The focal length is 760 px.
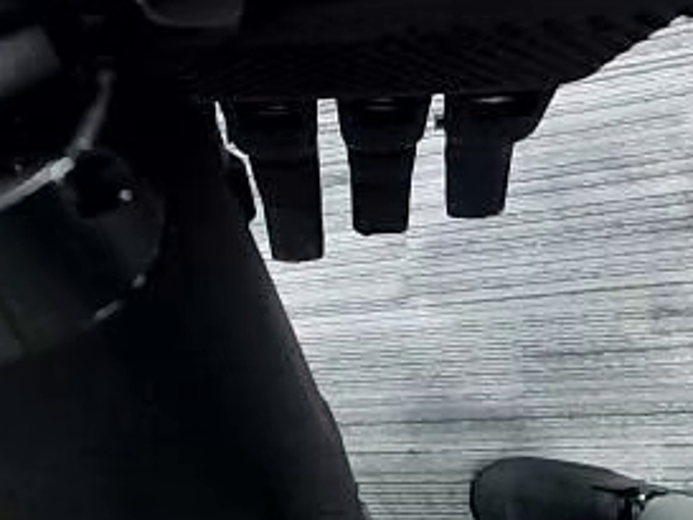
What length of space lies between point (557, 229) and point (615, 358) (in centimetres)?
11.6

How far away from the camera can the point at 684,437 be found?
0.579 meters

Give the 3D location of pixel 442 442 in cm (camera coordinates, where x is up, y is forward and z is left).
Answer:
(-14.9, 62.0, -7.8)

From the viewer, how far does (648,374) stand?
598 mm

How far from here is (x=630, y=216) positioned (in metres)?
0.638

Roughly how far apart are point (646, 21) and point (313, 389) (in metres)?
0.048

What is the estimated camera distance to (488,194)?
0.133 meters

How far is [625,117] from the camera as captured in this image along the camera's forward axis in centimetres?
66.4

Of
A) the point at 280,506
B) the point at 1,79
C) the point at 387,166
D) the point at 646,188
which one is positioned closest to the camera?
the point at 1,79

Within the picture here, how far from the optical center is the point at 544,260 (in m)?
0.644

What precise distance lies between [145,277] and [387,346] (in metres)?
0.600

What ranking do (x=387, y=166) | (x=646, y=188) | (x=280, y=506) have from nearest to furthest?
(x=280, y=506), (x=387, y=166), (x=646, y=188)

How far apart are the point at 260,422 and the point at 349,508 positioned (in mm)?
22

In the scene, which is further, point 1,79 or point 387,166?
point 387,166

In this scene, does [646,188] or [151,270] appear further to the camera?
[646,188]

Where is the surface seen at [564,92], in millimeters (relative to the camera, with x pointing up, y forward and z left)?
(142, 683, -185)

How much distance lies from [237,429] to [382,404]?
0.581 metres

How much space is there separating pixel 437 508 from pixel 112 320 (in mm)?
586

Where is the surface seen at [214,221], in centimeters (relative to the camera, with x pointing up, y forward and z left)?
(0.3, 6.8, 1.2)

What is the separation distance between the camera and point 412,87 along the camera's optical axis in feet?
0.240

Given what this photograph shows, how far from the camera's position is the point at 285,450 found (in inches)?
3.08

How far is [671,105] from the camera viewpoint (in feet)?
2.157
